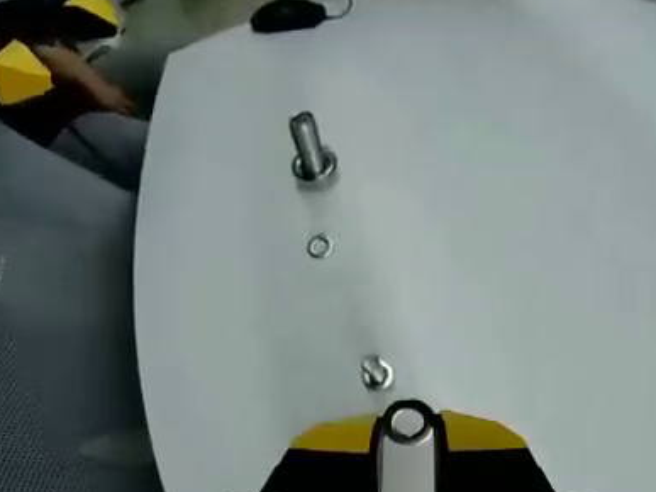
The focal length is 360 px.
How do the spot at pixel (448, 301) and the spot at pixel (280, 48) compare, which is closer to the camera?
spot at pixel (448, 301)
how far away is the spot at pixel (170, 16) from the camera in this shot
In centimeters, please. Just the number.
256.2
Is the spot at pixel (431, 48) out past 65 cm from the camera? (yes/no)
No.
